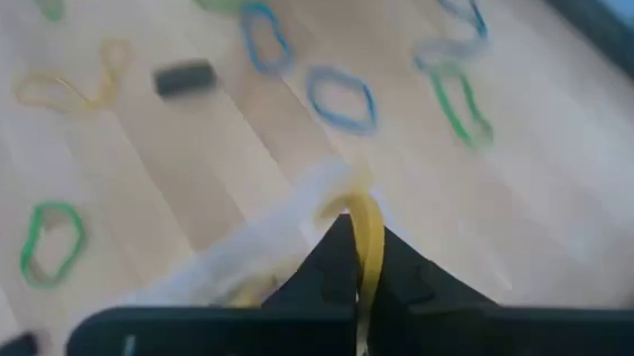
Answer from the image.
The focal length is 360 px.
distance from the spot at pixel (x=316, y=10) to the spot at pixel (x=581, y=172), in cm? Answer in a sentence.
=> The real-world distance between the spot at pixel (x=316, y=10) and the spot at pixel (x=581, y=172) is approximately 26.6 cm.
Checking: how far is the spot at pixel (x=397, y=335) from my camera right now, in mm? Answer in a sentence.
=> The distance between the lens and the spot at pixel (x=397, y=335) is 67 mm.
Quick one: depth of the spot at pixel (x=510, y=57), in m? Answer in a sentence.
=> From where the picture was taken, the spot at pixel (x=510, y=57) is about 0.319 m away.
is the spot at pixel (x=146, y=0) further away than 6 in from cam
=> Yep
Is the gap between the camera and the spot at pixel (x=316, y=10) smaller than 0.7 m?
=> Yep
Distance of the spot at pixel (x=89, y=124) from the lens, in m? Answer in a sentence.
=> The range from the camera to the spot at pixel (x=89, y=124) is 0.317 m.
